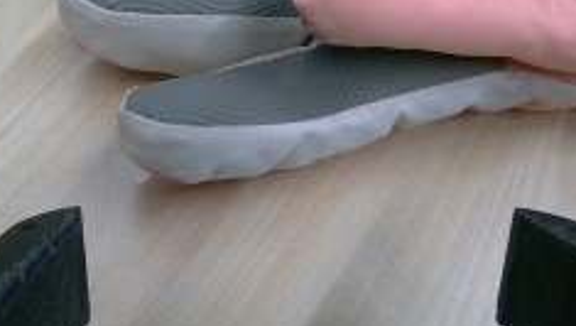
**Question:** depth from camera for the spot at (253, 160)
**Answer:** 119 millimeters

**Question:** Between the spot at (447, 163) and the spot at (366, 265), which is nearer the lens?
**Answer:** the spot at (366, 265)

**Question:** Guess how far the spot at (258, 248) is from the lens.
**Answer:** 133 millimeters

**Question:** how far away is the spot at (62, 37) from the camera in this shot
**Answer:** 155 millimeters

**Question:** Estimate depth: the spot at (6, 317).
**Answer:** 62 millimeters

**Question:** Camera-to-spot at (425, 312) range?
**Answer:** 133 millimeters

